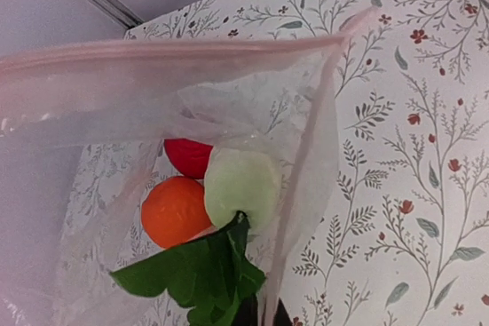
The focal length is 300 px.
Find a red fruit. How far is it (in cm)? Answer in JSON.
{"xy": [188, 155], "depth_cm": 29.6}
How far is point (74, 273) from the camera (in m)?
0.441
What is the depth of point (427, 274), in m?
0.207
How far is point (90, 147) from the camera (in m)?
0.510
